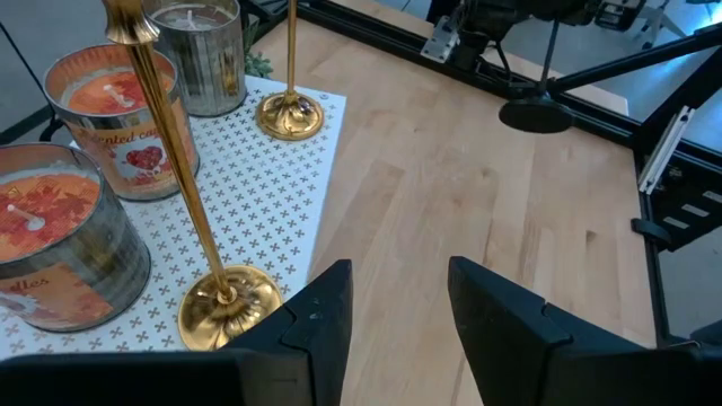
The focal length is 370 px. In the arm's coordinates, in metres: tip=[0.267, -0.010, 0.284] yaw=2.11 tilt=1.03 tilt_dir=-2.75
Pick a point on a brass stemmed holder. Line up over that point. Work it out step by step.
Brass stemmed holder: at (231, 298)
Spot straight below the gripper: below the image
Offset right in the image ≈ -0.064 m
Offset up in the image ≈ 0.043 m
Image right, in the arm's axes = (cos(yaw), sin(yaw)) = (cos(2.11), sin(2.11)) = (-0.513, 0.858)
Image up, in the arm's axes = (-sin(yaw), cos(yaw)) = (-0.858, -0.513)
Move = offset right × image right + offset up × image up = -0.064 × (-0.513, 0.858) + 0.043 × (-0.858, -0.513) = (-0.004, -0.077) m
Goal = tip + move = (0.267, -0.010) + (-0.004, -0.077) = (0.263, -0.087) m
Length of the move = √((-0.004)² + (-0.077)²) = 0.077 m
Lined up before the move (within 0.02 m)? 0.077 ≥ 0.02, so no
